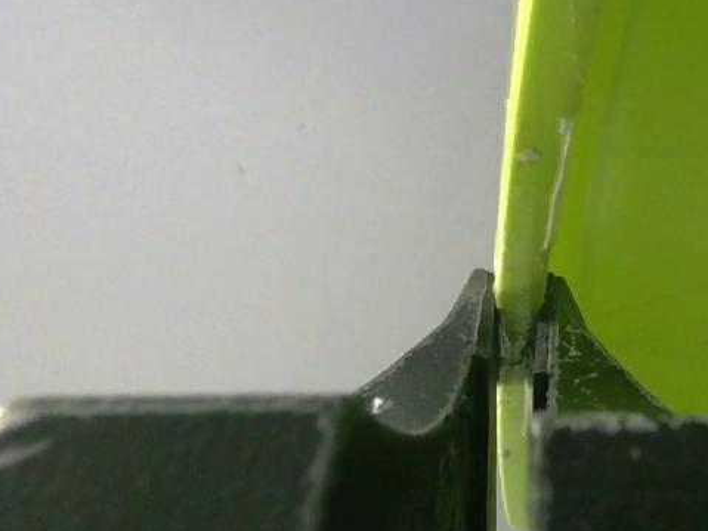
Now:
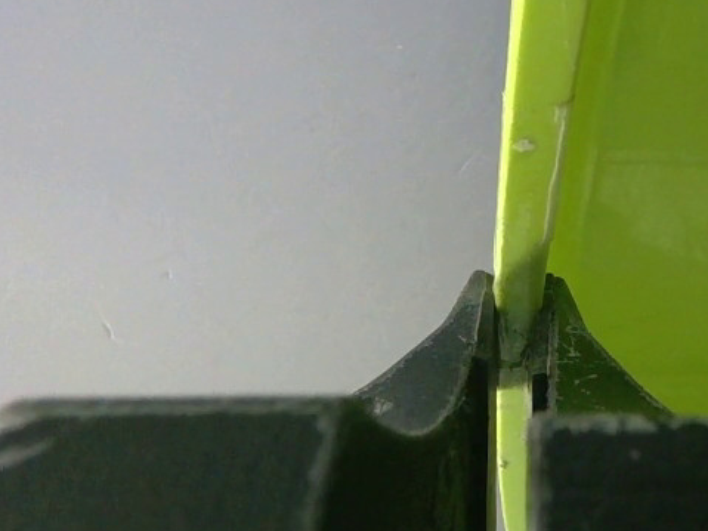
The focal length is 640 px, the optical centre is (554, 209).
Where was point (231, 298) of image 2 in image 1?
[358, 172]
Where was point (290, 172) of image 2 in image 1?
[444, 51]
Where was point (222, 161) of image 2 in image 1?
[380, 23]
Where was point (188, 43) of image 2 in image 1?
out of view
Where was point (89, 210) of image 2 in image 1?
[246, 46]
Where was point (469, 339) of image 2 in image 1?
on the gripper
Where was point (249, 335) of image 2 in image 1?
[367, 214]
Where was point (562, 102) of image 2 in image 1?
moved
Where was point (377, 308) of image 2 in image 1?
[497, 222]
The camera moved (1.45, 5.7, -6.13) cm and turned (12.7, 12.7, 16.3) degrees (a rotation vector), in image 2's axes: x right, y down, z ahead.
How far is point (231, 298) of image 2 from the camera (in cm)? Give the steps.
In image 1: (358, 172)
Lens distortion: small
With the camera's turn undone = (358, 172) rotated by (-12.7, -12.7, -16.3) degrees = (202, 403)
Disparity in y = 403 - 298 = 105 px
Pixels from centre = 403 - 209 = 194 px
Depth = (focal length * move down - pixels from centre * move ahead) / disparity = (640 * 5.7 - 194 * (-6.13)) / 105 = (3648 - (-1189.22)) / 105 = 4837.22 / 105 = 46.1 cm
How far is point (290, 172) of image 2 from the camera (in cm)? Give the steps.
In image 1: (444, 51)
Lens distortion: small
With the camera's turn undone = (444, 51) rotated by (-12.7, -12.7, -16.3) degrees = (273, 248)
Disparity in y = 248 - 172 = 76 px
Pixels from centre = 248 - 209 = 39 px
Depth = (focal length * move down - pixels from centre * move ahead) / disparity = (640 * 5.7 - 39 * (-6.13)) / 76 = (3648 - (-239.07)) / 76 = 3887.07 / 76 = 51.1 cm
